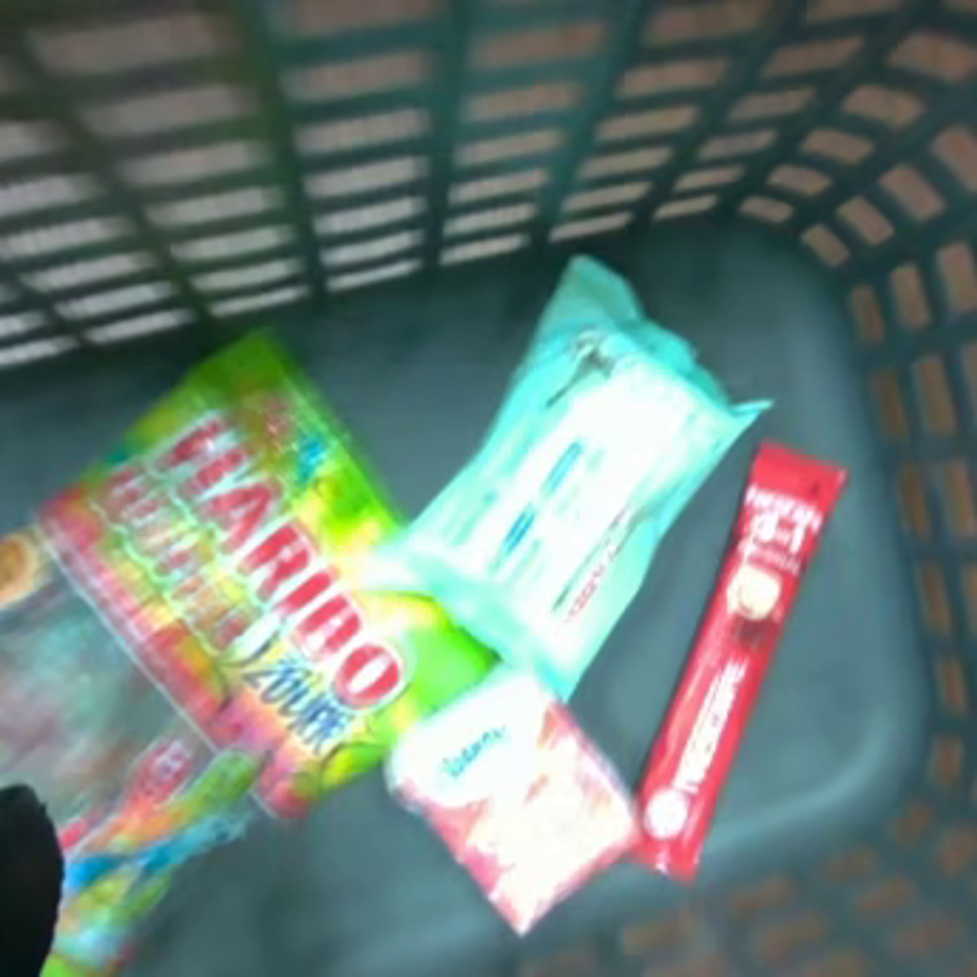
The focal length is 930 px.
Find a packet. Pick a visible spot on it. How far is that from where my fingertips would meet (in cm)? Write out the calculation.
Where the fingertips would meet: at (529, 839), depth ≈ 9.5 cm
Packet: at (529, 541), depth ≈ 29.6 cm
Forward = object depth - fingertip depth = 29.6 - 9.5 = 20.1 cm
Right of the fingertips ≈ -0.2 cm
Down from the fingertips ≈ -2.5 cm
Distance = √(forward² + right² + down²) = √(20.1² + (-0.2)² + (-2.5)²) = 20.3 cm
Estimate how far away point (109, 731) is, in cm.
27.0
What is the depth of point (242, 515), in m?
0.286
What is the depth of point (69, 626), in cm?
26.9
